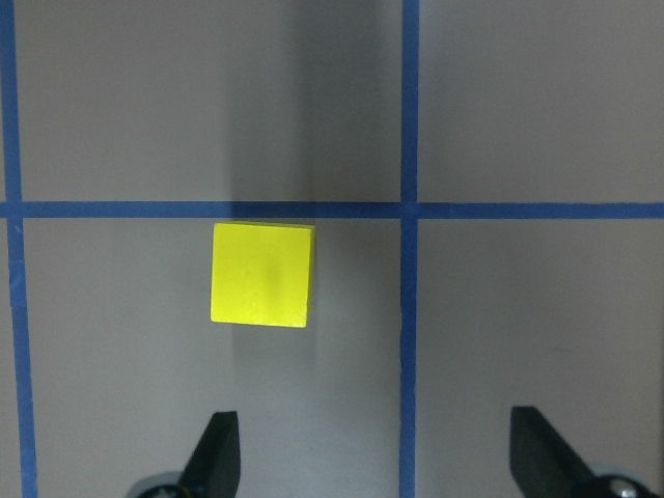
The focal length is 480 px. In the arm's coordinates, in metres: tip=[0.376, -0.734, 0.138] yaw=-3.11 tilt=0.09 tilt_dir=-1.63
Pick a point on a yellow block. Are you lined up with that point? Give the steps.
Yellow block: pixel (261, 259)
Spot straight below the gripper: (355, 338)
Gap right in the image ≈ -0.048 m
Gap up in the image ≈ 0.052 m
Image right, in the arm's axes = (cos(yaw), sin(yaw)) = (cos(-3.11), sin(-3.11)) = (-1.000, -0.032)
Image up, in the arm's axes = (-sin(yaw), cos(yaw)) = (0.032, -1.000)
Move = gap right × image right + gap up × image up = -0.048 × (-1.000, -0.032) + 0.052 × (0.032, -1.000) = (0.050, -0.050) m
Goal = tip + move = (0.376, -0.734) + (0.050, -0.050) = (0.426, -0.784) m
Length of the move = √(0.050² + (-0.050)²) = 0.071 m
Lined up (within 0.02 m)? 0.071 ≥ 0.02, so no
